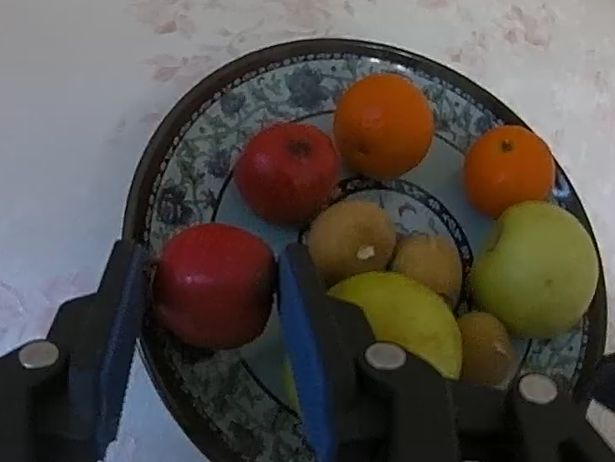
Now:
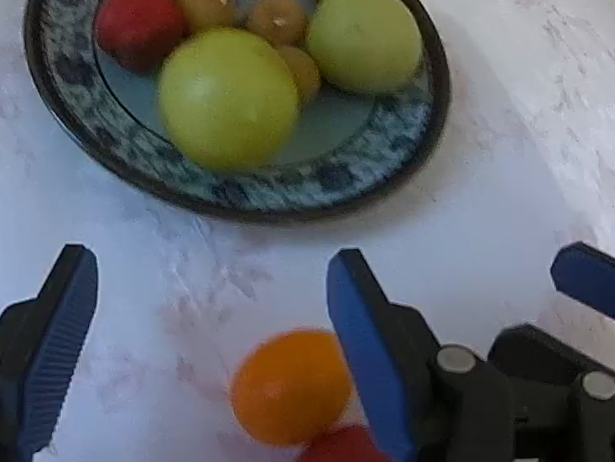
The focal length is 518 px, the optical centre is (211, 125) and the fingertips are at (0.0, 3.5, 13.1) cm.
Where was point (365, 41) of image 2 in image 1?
[554, 297]
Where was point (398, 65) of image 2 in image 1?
[577, 310]
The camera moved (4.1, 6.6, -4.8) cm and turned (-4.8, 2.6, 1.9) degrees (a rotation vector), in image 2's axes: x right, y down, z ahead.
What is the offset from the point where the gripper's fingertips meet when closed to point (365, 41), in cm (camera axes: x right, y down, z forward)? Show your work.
Match in image 1: (554, 297)
Lens distortion: too large to triangulate
Depth ≈ 17.8 cm
Right of the camera ≈ 5.5 cm
Down from the camera ≈ -3.0 cm
From the fingertips = (right, down, depth) - fingertips = (5.5, -3.0, 17.8) - (0.0, 3.5, 13.1) = (5.5, -6.5, 4.7) cm
Would the fingertips close on that exact spot? no
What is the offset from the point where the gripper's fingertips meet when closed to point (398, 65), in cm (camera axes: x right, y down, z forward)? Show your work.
Match in image 1: (577, 310)
Lens distortion: too large to triangulate
Depth ≈ 18.2 cm
Right of the camera ≈ 7.0 cm
Down from the camera ≈ -2.2 cm
From the fingertips = (right, down, depth) - fingertips = (7.0, -2.2, 18.2) - (0.0, 3.5, 13.1) = (7.0, -5.7, 5.1) cm
Would the fingertips close on that exact spot? no
